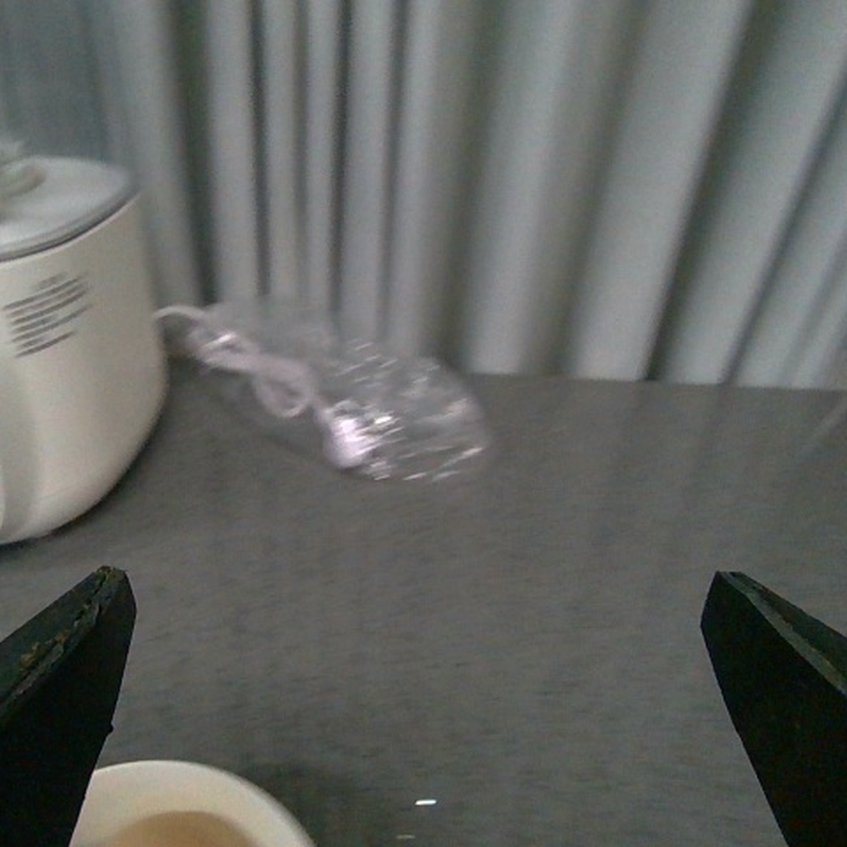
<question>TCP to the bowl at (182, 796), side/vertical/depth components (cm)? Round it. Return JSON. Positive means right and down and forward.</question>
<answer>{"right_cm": -6, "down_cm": 15, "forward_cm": 6}</answer>
